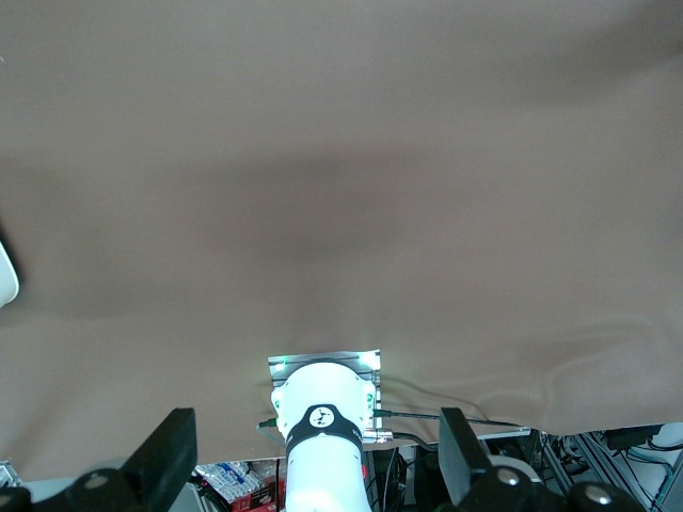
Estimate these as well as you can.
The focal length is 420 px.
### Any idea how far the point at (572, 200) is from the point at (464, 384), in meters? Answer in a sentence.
In the real scene, the point at (572, 200) and the point at (464, 384) are separated by 0.383 m, point to point.

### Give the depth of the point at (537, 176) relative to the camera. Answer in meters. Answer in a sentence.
The range from the camera to the point at (537, 176) is 0.592 m.

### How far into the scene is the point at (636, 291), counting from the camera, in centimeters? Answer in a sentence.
The camera sees the point at (636, 291) at a depth of 70.4 cm.

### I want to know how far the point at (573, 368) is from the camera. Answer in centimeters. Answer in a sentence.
From where the picture was taken, the point at (573, 368) is about 78.0 cm away.

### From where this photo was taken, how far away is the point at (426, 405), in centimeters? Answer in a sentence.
Seen from the camera, the point at (426, 405) lies at a depth of 80.1 cm.

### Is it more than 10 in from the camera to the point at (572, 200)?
Yes.

